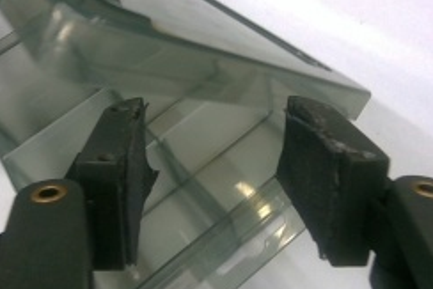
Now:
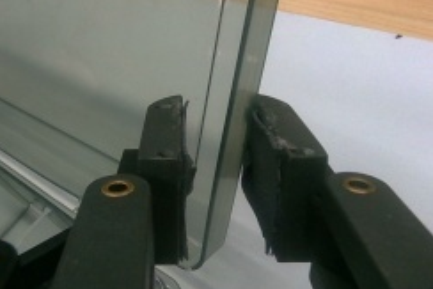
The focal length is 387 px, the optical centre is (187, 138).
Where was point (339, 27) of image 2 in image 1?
out of view
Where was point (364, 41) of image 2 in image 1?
out of view
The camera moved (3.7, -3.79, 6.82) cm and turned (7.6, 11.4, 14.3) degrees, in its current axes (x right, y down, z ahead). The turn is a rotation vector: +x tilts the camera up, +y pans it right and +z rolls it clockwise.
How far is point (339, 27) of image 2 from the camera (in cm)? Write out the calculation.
Same point in image 1: out of view, so can't triangulate
Estimated depth ≈ 20.5 cm
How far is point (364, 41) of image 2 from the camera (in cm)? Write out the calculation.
Same point in image 1: out of view, so can't triangulate
Estimated depth ≈ 19.4 cm
